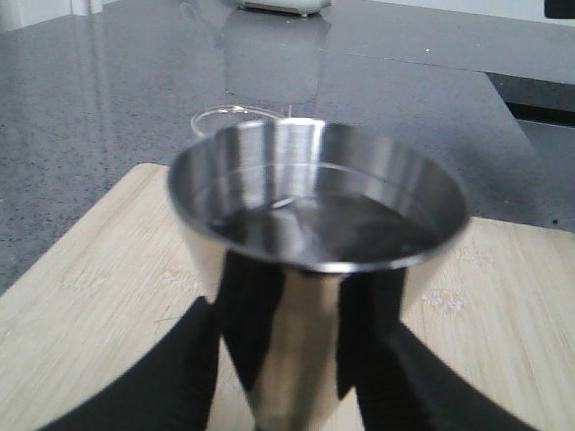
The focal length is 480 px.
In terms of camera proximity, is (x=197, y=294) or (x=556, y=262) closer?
(x=197, y=294)

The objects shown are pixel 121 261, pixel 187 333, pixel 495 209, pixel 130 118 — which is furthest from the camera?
pixel 130 118

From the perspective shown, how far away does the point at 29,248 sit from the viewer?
269 millimetres

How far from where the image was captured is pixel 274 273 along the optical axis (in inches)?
2.58

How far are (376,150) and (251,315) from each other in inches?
1.79

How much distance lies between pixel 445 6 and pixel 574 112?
62.3cm

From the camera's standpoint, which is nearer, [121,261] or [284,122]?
[284,122]

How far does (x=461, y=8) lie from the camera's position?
1.20 meters

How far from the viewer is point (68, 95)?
18.16 inches

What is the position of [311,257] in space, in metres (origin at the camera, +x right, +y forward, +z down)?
(0.005, 0.096, 0.008)

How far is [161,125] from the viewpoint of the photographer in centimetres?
42.6

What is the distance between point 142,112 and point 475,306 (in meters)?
0.34

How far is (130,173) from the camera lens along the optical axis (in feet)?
1.02

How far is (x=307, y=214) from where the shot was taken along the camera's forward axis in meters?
0.11

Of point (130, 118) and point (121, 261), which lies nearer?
point (121, 261)

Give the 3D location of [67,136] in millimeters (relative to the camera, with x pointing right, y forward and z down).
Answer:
(-175, 389, -63)

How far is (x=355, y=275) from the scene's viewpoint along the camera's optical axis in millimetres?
65

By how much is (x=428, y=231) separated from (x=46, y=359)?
162 millimetres

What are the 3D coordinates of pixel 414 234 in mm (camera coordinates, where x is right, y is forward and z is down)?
(24, 91, 4)

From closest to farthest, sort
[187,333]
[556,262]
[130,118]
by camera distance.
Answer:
[187,333]
[556,262]
[130,118]

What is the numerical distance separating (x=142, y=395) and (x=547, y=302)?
22.4cm

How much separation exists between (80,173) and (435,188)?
0.31 m

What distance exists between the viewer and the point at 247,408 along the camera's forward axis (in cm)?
18.0
